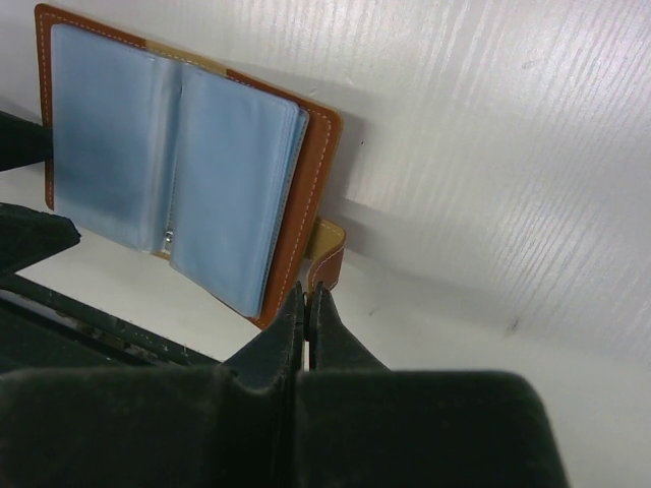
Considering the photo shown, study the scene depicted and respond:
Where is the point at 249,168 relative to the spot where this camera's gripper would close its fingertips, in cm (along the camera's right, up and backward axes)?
(-2.4, 5.0, -0.6)

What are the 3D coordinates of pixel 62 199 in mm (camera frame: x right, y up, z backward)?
(-138, 24, -205)

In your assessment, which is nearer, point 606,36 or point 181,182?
point 606,36

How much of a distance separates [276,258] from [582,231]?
12.2cm

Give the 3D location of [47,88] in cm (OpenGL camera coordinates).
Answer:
(-13.5, 7.6, -19.0)

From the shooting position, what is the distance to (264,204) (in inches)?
6.15

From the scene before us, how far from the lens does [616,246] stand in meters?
0.153

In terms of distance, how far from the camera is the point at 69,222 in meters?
0.152

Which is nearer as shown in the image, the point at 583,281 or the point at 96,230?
the point at 583,281

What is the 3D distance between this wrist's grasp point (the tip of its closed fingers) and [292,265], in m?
0.023

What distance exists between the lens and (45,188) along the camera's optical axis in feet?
0.695

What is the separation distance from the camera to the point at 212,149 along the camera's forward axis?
16.3 centimetres

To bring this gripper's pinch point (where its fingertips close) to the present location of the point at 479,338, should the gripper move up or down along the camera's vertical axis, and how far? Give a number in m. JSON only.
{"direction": "down", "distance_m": 0.022}

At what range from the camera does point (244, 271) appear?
170 millimetres

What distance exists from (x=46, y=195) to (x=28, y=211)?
0.279 feet

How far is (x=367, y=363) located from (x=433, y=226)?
101mm

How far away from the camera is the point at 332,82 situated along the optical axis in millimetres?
161

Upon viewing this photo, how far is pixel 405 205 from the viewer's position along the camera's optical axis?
0.170 m

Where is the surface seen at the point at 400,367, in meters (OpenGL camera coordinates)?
(0.036, -0.061, -0.200)

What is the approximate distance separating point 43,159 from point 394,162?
17.5 cm

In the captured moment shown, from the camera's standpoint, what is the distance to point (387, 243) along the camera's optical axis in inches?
7.02

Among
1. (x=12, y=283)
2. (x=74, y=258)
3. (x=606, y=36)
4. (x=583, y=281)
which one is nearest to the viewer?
(x=606, y=36)

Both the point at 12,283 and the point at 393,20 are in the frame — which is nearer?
the point at 393,20

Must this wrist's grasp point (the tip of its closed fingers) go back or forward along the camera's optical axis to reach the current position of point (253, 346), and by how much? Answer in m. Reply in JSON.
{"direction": "back", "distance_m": 0.057}

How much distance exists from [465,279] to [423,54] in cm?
9.3

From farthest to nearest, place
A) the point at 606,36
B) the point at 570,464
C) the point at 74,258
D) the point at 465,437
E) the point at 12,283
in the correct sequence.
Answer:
the point at 12,283, the point at 74,258, the point at 570,464, the point at 606,36, the point at 465,437

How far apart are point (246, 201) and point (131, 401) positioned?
0.132 meters
